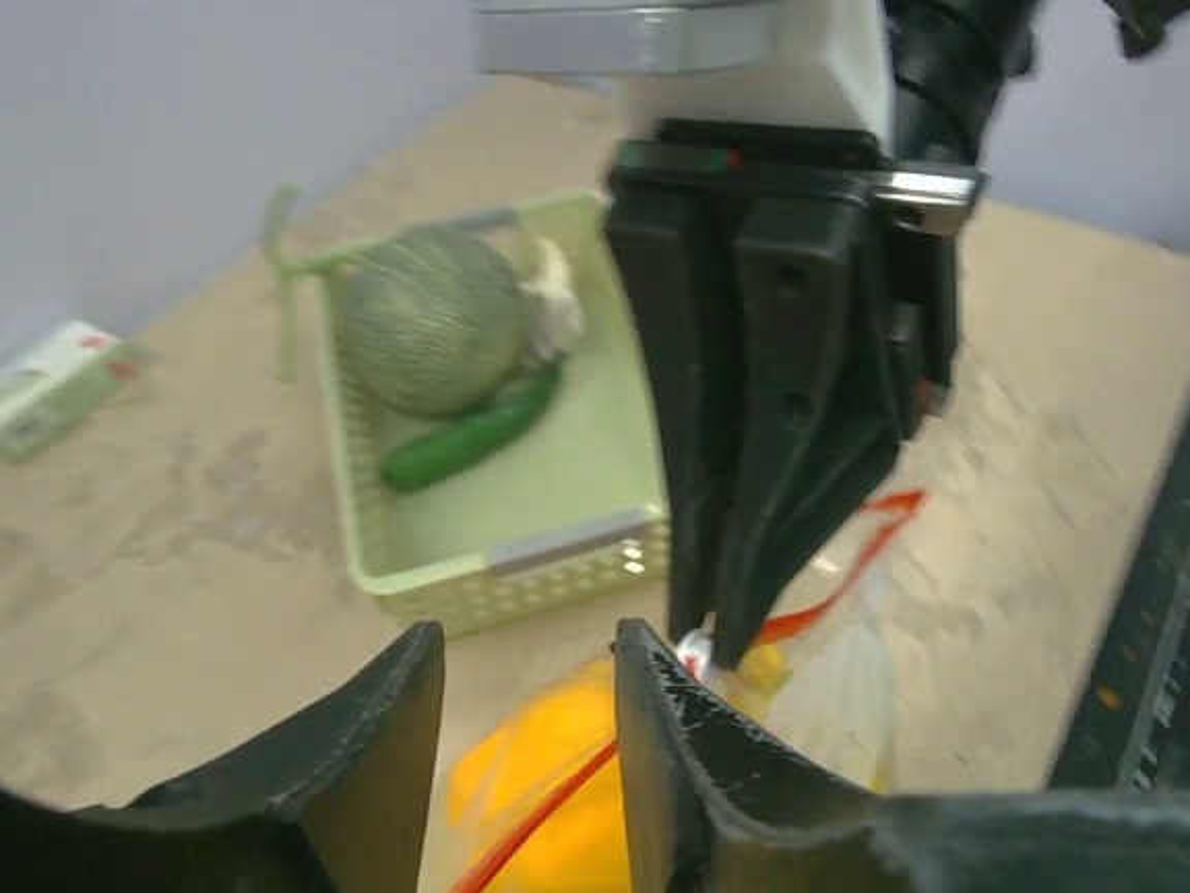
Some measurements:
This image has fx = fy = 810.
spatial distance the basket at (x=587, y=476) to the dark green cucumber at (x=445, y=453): 0.092 m.
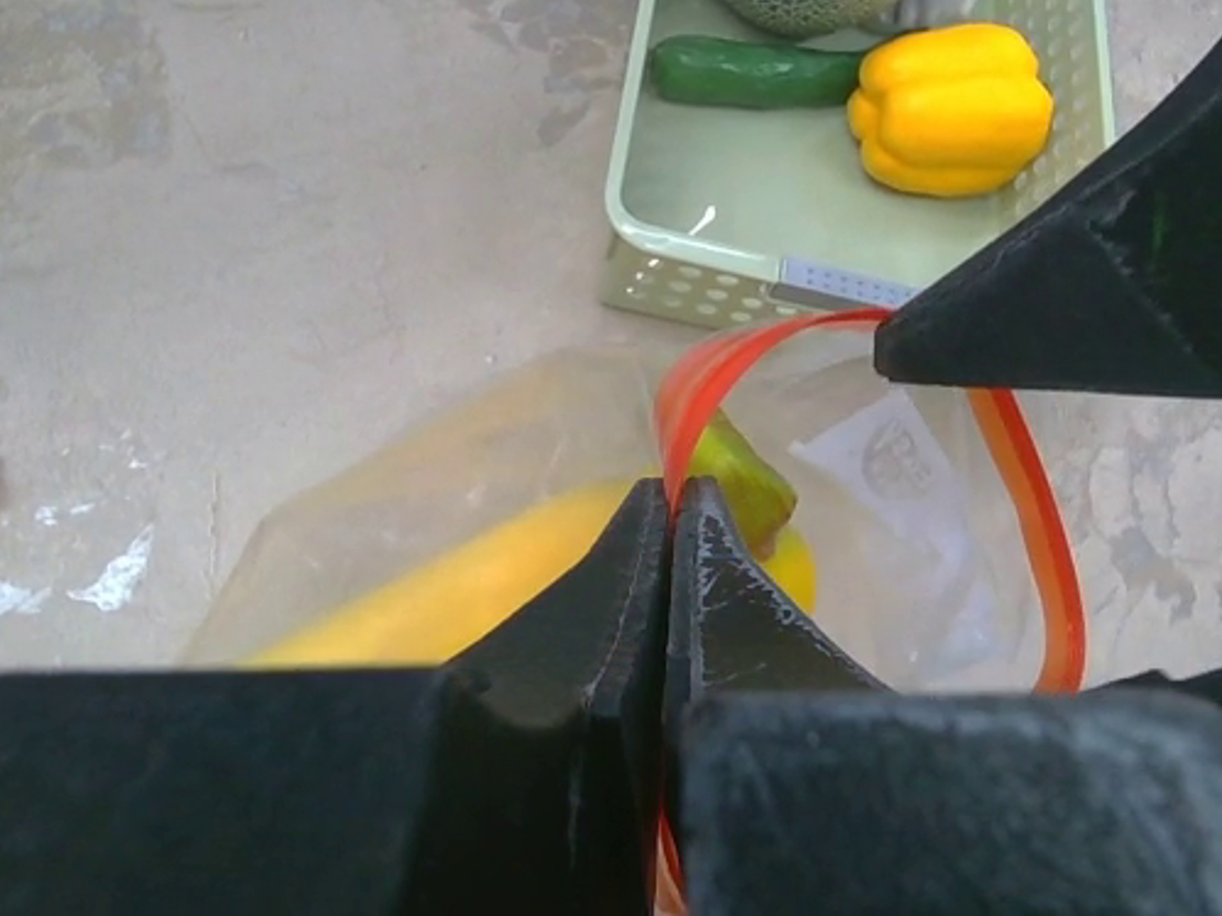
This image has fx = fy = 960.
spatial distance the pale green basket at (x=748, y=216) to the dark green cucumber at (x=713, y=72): 0.067 m.
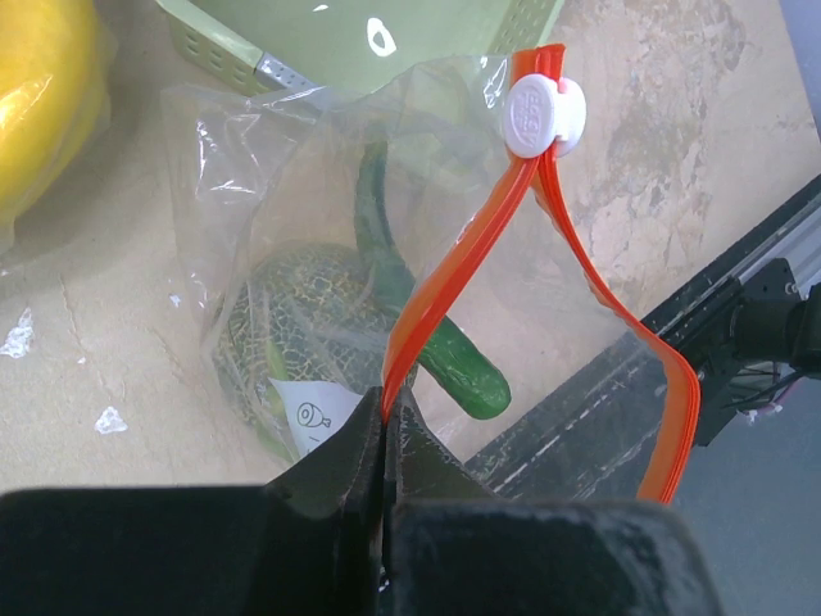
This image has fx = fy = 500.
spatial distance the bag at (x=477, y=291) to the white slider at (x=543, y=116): 0.315 m.
